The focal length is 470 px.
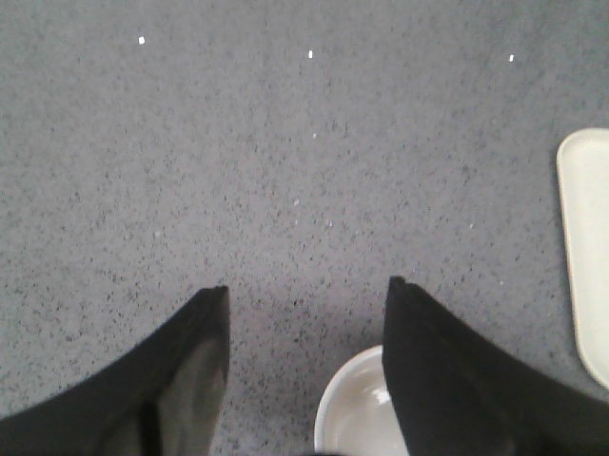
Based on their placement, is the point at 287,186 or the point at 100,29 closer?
the point at 287,186

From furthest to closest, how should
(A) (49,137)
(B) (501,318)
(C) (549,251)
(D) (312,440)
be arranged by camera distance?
(A) (49,137)
(C) (549,251)
(B) (501,318)
(D) (312,440)

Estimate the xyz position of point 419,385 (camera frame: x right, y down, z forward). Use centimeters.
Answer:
(2.4, 3.8, 9.9)

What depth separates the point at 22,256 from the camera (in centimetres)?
39.4

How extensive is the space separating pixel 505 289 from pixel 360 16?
1.060ft

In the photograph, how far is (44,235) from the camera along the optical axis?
40.3cm

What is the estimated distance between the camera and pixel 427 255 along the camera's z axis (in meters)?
0.37

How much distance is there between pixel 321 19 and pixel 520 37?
8.11 inches

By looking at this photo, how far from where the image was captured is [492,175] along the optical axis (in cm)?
40.0

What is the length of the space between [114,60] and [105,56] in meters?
0.01

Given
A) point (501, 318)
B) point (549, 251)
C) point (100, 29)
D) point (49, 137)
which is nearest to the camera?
point (501, 318)

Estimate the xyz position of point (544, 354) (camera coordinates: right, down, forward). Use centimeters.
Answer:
(16.7, 10.3, 32.7)

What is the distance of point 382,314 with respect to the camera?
0.35 metres

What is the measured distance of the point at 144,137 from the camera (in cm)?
44.6

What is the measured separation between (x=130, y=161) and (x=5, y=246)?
4.92 inches

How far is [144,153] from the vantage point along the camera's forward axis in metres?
0.44

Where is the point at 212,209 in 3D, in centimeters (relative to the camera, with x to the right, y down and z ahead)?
(-8.0, 0.2, 40.3)

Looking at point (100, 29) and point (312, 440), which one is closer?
point (312, 440)

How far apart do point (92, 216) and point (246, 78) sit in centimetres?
19.8

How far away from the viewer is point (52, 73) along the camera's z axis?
0.50m

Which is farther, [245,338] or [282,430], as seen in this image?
[245,338]

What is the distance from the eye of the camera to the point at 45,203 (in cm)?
41.8

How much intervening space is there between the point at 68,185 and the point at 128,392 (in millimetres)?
405
